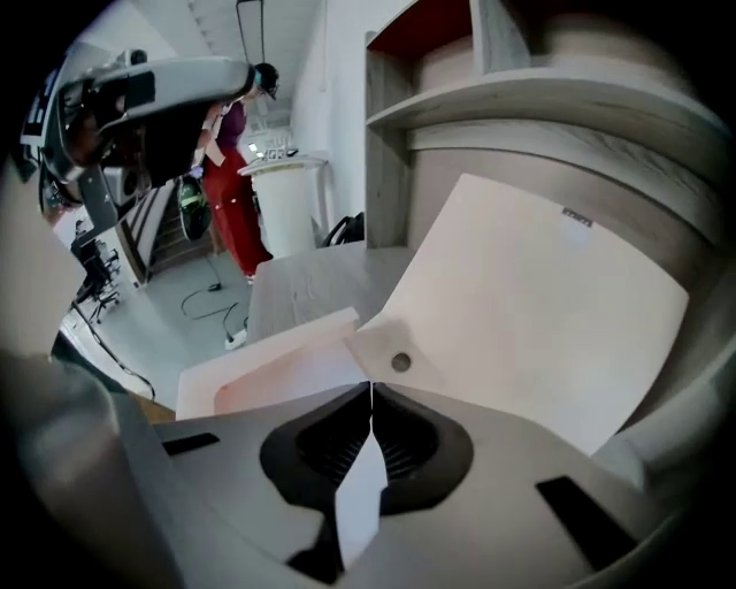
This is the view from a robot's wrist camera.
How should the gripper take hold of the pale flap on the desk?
Gently by an edge, without bending it
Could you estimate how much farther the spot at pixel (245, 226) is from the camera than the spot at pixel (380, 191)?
487 millimeters
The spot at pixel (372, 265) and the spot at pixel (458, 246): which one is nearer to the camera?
The spot at pixel (458, 246)
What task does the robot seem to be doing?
Possibly handling a pale box or folder
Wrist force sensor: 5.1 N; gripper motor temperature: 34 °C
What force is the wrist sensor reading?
The wrist force sensor reads 5.1 N.
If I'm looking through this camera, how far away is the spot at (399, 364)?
224 millimeters
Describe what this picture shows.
A fisheye view over a gripper shows an open, pale, flat-sided item on a wood-grain desk with shelves, while a person in red trousers stands in the background near a white round table.
